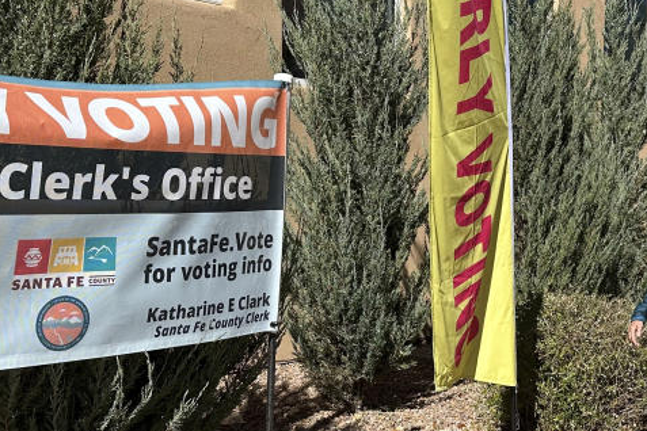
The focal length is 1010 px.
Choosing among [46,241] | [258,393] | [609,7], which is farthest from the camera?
[609,7]

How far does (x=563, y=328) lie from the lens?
20.7 ft

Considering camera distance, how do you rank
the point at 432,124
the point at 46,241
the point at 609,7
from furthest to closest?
the point at 609,7, the point at 432,124, the point at 46,241

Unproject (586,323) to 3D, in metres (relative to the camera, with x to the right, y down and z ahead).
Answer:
(1.66, 0.68, 6.36)

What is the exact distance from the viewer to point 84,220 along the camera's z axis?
11.7 ft

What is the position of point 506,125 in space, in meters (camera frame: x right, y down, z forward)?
(0.99, -0.49, 5.39)

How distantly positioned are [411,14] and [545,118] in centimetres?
141

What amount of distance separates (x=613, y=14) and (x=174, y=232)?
6982mm

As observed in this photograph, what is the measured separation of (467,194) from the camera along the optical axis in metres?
5.01

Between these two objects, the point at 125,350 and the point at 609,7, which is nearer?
the point at 125,350

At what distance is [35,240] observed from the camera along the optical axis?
3462 millimetres

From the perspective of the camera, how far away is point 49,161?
11.3ft

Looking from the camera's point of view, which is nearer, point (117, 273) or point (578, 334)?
point (117, 273)

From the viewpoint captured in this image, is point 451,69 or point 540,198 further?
point 540,198

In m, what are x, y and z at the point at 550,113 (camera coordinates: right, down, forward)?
(1.80, -0.82, 7.97)

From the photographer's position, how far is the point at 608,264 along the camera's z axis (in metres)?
8.27

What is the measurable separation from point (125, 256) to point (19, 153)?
57 cm

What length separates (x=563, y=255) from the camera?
786cm

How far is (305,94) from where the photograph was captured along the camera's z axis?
295 inches

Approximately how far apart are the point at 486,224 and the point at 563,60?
3.37 meters

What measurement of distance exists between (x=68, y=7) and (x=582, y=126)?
5265 millimetres

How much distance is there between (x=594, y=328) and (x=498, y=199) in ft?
4.93

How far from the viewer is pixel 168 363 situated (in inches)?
165
